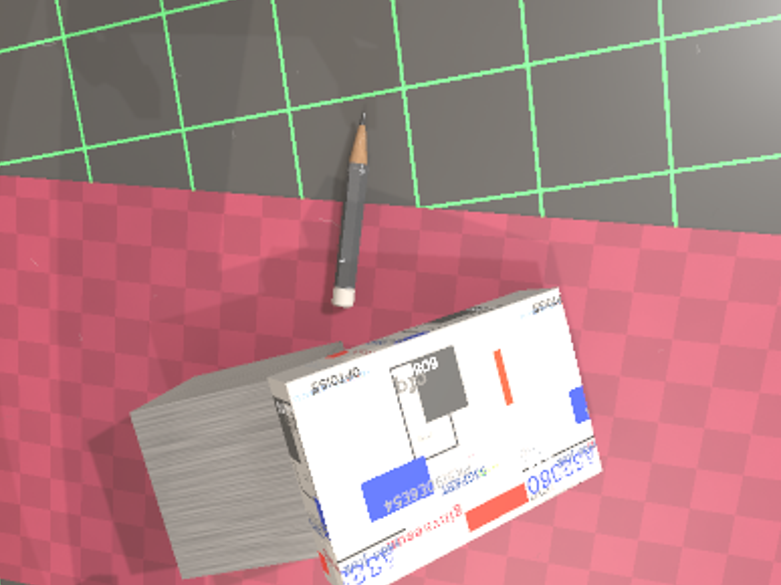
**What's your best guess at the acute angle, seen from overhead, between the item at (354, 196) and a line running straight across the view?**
Approximately 83°

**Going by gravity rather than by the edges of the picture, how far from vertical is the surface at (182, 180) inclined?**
Approximately 87°

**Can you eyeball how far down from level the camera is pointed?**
Approximately 81°

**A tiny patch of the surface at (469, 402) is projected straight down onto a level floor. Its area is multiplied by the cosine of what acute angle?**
Approximately 35°

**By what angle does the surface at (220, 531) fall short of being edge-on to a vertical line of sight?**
Approximately 90°

